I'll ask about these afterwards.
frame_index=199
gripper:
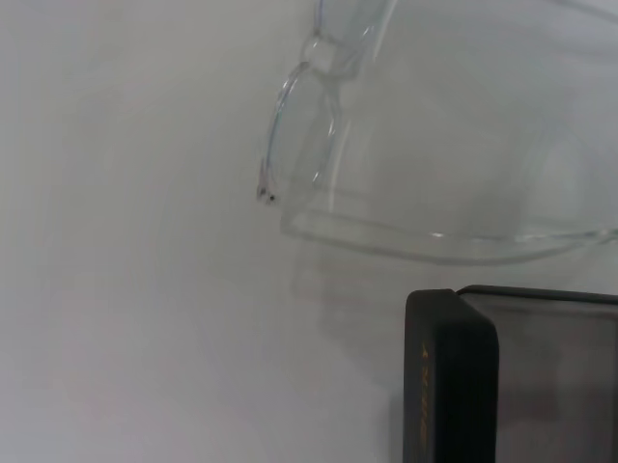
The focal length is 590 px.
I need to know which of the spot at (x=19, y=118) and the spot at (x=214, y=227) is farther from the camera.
I'd go with the spot at (x=19, y=118).

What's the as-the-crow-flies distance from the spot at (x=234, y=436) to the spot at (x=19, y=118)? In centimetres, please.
approx 26.2 cm

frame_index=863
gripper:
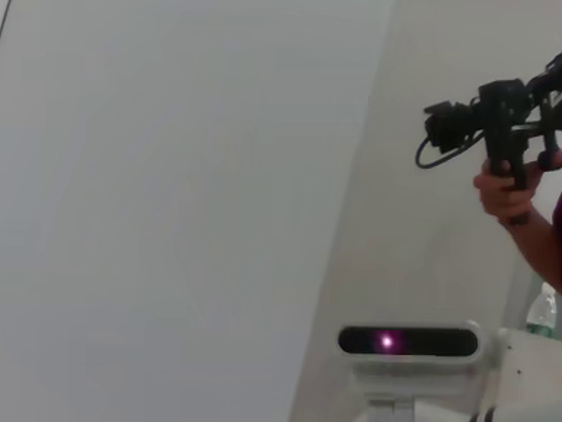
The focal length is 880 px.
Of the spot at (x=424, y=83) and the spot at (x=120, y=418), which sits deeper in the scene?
The spot at (x=424, y=83) is further away.

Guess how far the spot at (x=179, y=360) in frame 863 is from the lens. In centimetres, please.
Estimated at 87.7 cm.

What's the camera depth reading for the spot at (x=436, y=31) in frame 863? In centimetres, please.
Approximately 198.9 cm.

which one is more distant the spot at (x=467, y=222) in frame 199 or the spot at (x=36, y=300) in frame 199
Looks like the spot at (x=36, y=300) in frame 199.

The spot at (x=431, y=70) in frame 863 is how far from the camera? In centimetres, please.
It's about 196.9 cm away.

